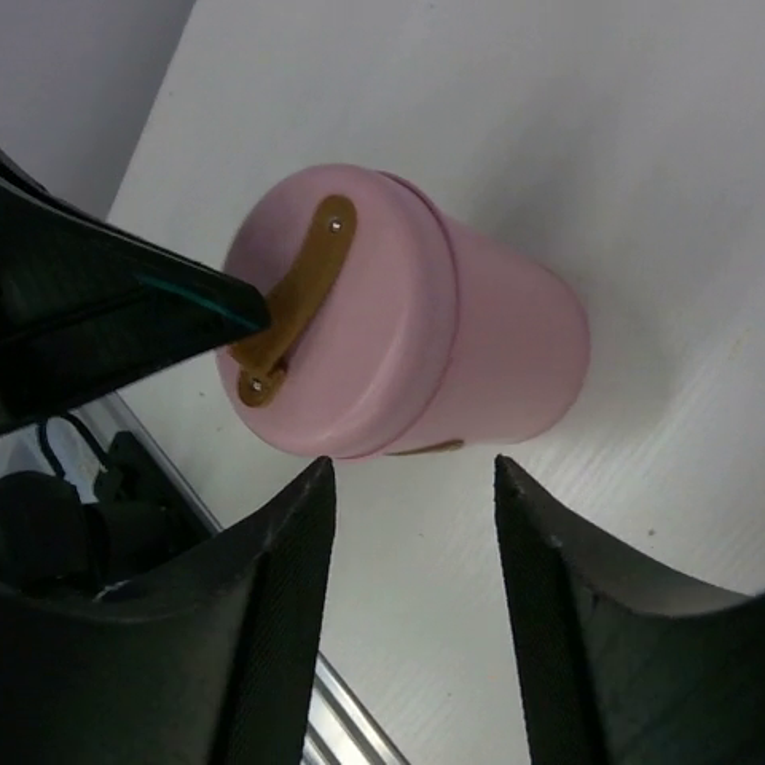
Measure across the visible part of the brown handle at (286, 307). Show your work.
Physical size ≈ 8.1 cm
Opposite edges: (240, 397), (344, 196)
Size in the image = √((344 − 240)² + (397 − 196)²) = 226 px
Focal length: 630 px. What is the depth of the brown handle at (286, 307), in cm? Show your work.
Distance = focal length × physical size ÷ size in the image = 630 × 8.1 ÷ 226 = 22.6 cm
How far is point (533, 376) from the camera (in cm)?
27.0
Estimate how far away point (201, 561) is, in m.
0.09
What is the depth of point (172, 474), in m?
0.50
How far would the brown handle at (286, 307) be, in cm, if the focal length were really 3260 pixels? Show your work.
Distance = focal length × physical size ÷ size in the image = 3260 × 8.1 ÷ 226 = 116.8 cm
